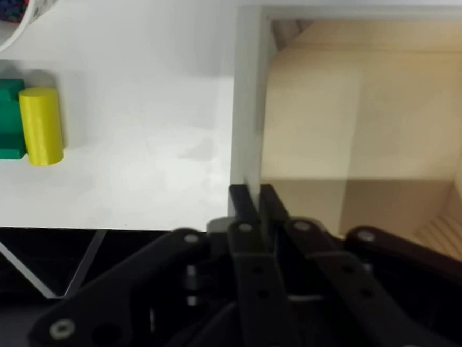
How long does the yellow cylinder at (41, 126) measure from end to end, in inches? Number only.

2.5

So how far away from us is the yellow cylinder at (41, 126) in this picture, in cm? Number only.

31.0

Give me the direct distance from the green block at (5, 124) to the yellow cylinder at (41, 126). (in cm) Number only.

3.8

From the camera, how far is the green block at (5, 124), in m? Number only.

0.323

